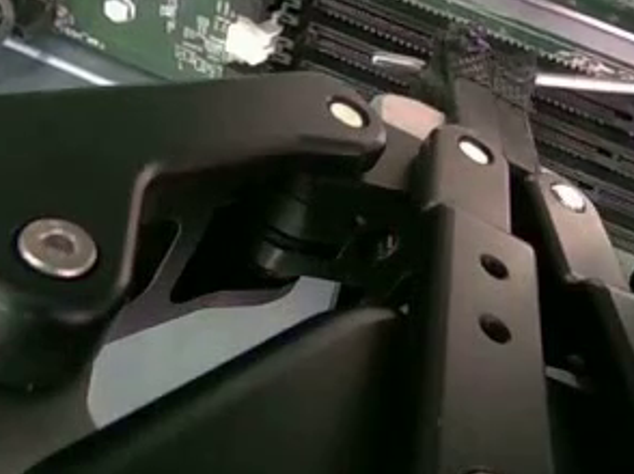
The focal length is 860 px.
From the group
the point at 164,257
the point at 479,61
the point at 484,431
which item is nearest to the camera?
the point at 484,431

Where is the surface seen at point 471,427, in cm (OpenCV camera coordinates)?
(1.2, 1.5, 7.0)

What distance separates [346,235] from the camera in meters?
0.113

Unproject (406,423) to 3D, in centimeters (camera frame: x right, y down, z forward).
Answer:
(0.8, 1.5, 7.2)

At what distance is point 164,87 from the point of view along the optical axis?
0.328 feet

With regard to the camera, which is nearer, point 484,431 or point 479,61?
point 484,431

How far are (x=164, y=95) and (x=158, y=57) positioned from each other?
0.120m

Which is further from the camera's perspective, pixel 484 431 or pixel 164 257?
pixel 164 257

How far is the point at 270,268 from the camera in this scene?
0.365 feet

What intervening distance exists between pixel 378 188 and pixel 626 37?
0.239 ft

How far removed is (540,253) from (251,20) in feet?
0.286

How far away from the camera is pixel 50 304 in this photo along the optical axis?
7.0 centimetres

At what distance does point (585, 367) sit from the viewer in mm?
95

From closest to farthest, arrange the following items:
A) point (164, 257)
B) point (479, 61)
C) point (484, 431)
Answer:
point (484, 431)
point (164, 257)
point (479, 61)

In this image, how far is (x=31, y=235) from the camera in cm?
7.4

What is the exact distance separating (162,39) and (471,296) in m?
0.143

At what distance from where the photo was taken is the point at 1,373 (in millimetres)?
73

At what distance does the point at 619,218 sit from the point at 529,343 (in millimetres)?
115

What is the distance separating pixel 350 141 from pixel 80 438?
53 mm

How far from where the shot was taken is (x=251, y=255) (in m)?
0.111

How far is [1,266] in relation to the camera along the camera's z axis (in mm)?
70

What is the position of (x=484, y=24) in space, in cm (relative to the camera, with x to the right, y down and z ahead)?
(3.4, -4.4, 17.0)
